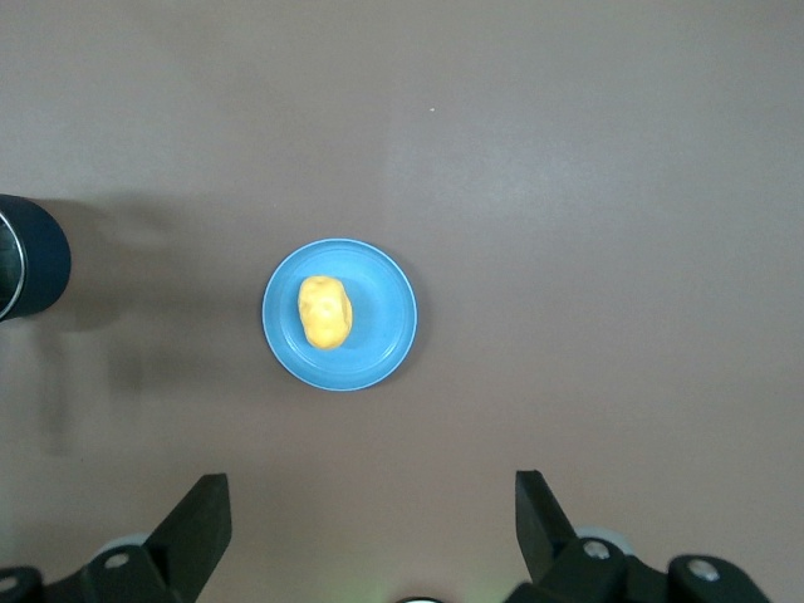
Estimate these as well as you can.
Input: Is this statement false or true: the yellow potato is smaller than the plate near column 374, row 348 in real life?
Output: True
Input: Would a sleeve tailored to the yellow potato be too loose on the plate near column 374, row 348?
Output: No
